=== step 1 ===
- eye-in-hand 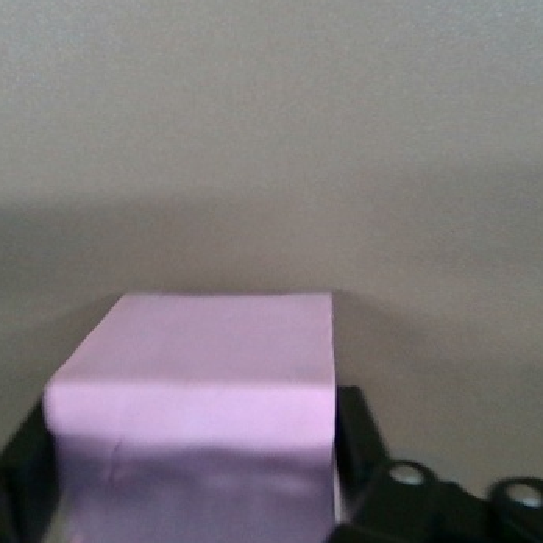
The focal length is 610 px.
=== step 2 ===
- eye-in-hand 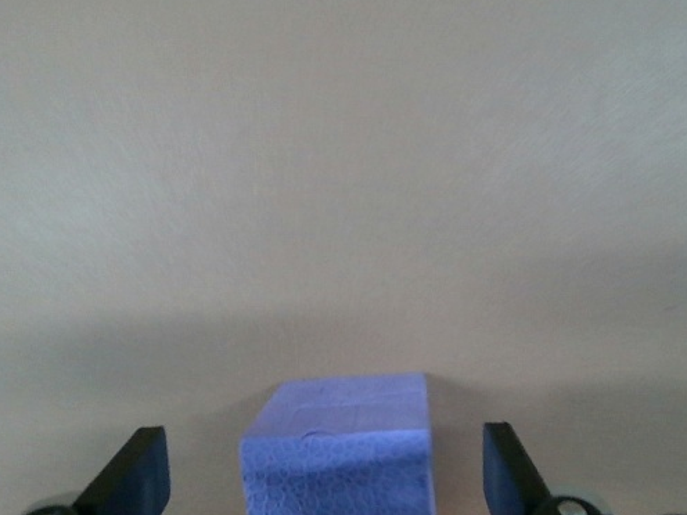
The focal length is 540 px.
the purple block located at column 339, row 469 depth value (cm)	14.9
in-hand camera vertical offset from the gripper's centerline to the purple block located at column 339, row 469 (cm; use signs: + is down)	0.4
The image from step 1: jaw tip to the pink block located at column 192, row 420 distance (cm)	3.7
